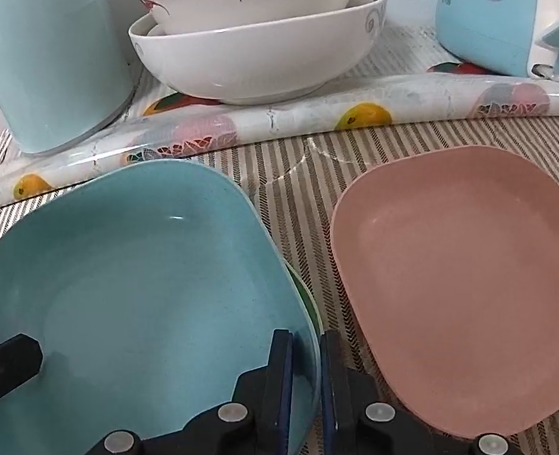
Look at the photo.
In the comparison between point (57,428) and point (449,37), the closer to the camera is point (57,428).
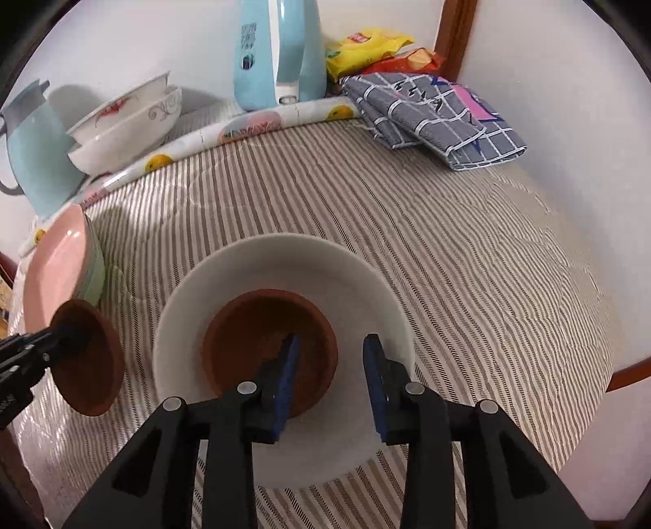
In the comparison between point (161,235) and point (512,402), the closer to the camera is point (512,402).
